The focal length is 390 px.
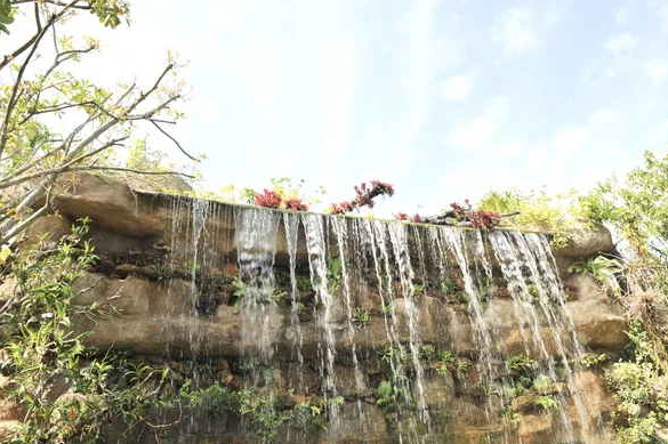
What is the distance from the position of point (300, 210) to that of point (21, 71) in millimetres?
5641

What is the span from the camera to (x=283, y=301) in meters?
7.96

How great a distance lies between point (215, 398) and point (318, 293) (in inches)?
105

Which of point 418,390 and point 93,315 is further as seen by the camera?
point 418,390

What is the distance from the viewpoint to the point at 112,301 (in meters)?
6.50

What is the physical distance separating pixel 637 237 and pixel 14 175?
1324cm

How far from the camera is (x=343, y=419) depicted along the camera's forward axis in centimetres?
732

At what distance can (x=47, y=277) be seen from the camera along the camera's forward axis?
4038 millimetres

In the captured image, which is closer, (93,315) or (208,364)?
(93,315)

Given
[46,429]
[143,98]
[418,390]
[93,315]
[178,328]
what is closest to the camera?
[46,429]

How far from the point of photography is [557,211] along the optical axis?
10643 mm

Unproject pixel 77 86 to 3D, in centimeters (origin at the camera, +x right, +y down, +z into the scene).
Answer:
(-302, -160, 462)

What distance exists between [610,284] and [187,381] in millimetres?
10066

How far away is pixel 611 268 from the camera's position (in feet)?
33.7

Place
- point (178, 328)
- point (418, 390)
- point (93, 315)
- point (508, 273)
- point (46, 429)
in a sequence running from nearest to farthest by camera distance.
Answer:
point (46, 429)
point (93, 315)
point (178, 328)
point (418, 390)
point (508, 273)

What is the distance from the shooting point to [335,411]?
7.33 metres

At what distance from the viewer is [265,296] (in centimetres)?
772

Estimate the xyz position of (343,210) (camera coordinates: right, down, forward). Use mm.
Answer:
(217, -269, 9345)

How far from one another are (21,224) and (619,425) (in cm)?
1181

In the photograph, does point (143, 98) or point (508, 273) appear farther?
point (508, 273)

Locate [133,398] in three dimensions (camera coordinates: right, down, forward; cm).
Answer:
(-227, 200, 444)

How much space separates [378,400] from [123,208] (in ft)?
19.5

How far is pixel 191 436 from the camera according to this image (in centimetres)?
626
